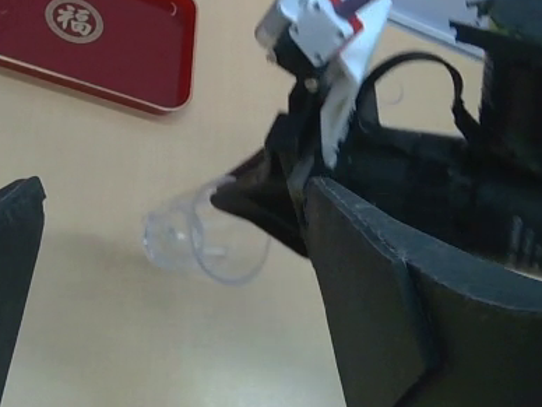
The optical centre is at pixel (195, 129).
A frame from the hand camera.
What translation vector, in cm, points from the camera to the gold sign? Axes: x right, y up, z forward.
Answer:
(-11.3, 10.4, 52.0)
